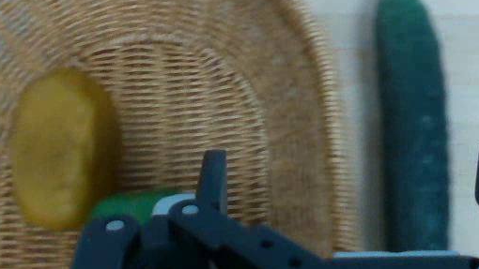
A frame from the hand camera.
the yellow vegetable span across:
2.4 in
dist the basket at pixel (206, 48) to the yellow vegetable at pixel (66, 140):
4.3 in
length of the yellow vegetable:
3.5 in
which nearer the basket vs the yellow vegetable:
the yellow vegetable
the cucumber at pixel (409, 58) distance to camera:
12.6 in
